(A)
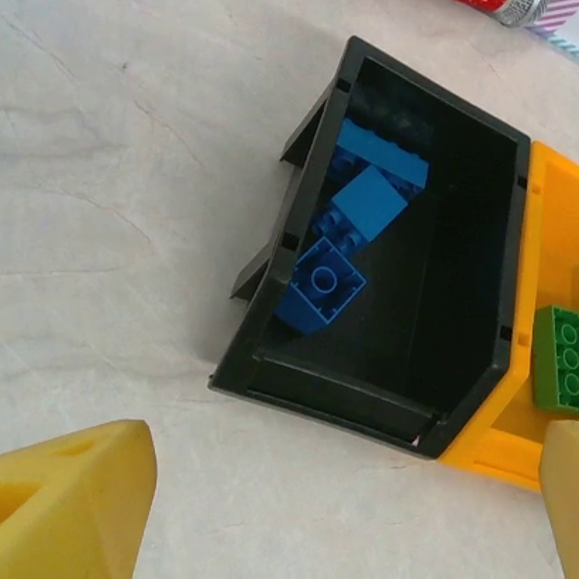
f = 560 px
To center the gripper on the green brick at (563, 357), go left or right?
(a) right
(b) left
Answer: a
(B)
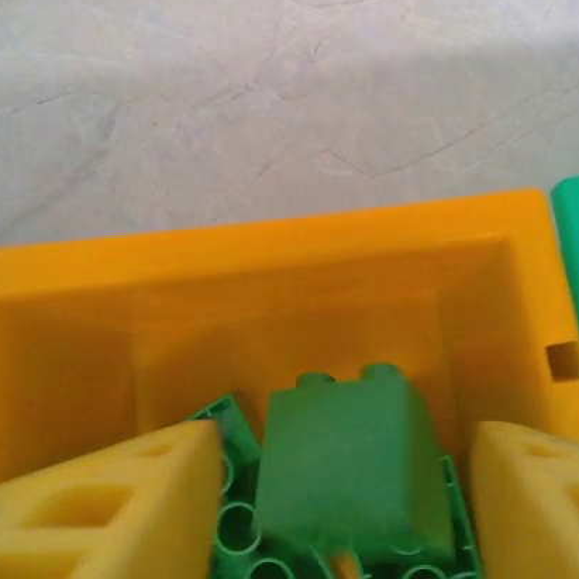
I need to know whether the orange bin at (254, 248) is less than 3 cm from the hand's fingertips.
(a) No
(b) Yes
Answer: a
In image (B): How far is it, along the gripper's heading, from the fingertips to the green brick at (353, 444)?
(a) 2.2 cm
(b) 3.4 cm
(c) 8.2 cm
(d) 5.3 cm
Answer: a
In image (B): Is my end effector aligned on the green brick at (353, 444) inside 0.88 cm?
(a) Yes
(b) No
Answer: b
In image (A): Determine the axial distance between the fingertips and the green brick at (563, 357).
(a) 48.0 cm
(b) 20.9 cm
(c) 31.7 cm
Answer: b
